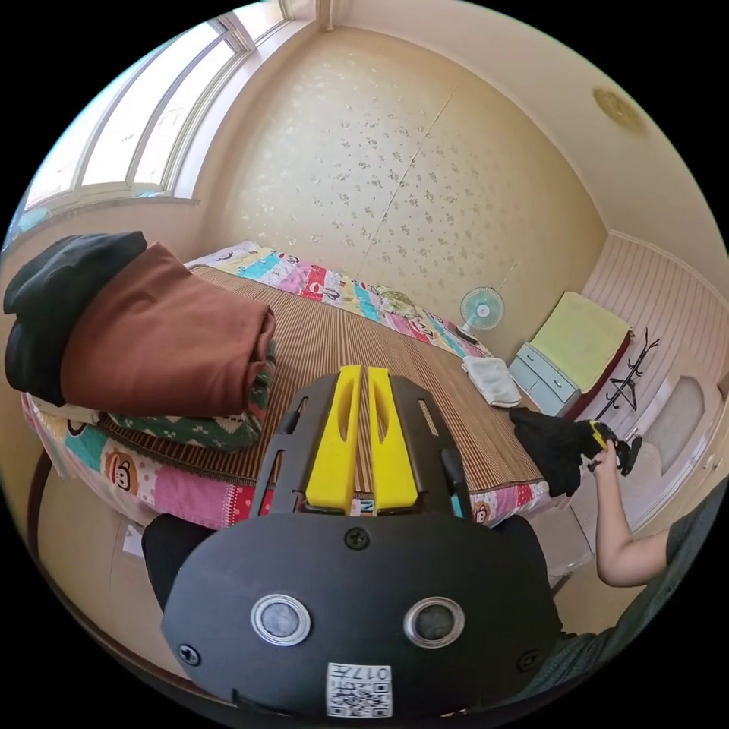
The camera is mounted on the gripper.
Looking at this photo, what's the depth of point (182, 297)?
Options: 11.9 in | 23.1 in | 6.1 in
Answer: 11.9 in
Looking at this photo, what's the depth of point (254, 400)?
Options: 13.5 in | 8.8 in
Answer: 13.5 in
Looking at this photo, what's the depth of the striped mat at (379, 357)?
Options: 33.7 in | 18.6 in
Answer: 33.7 in
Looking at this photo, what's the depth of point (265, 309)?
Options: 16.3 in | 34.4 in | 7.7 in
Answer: 16.3 in
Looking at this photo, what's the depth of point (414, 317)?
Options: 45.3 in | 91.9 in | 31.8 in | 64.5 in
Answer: 64.5 in
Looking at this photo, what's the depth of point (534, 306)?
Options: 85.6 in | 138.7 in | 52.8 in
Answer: 85.6 in
